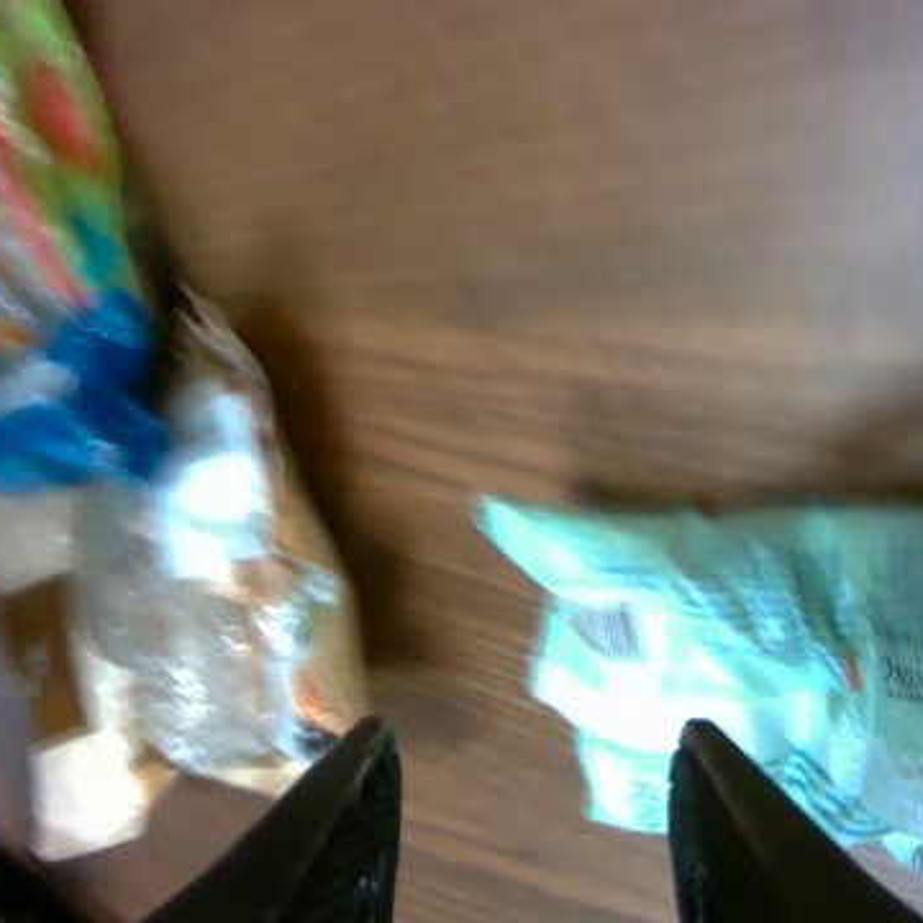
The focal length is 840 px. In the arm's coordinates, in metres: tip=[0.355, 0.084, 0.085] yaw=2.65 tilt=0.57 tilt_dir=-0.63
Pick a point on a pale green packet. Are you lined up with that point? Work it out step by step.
Pale green packet: at (855, 629)
Spot straight below the gripper: (753, 521)
Gap right in the picture ≈ 0.022 m
Gap up in the picture ≈ -0.010 m
Picture right, in the arm's axes = (cos(yaw), sin(yaw)) = (cos(2.65), sin(2.65)) = (-0.882, 0.472)
Picture up, in the arm's axes = (-sin(yaw), cos(yaw)) = (-0.472, -0.882)
Move = gap right × picture right + gap up × picture up = 0.022 × (-0.882, 0.472) + (-0.010) × (-0.472, -0.882) = (-0.015, 0.019) m
Goal = tip + move = (0.355, 0.084) + (-0.015, 0.019) = (0.340, 0.103) m
Length of the move = √((-0.015)² + 0.019²) = 0.024 m
Lined up (within 0.02 m)? 0.024 ≥ 0.02, so no
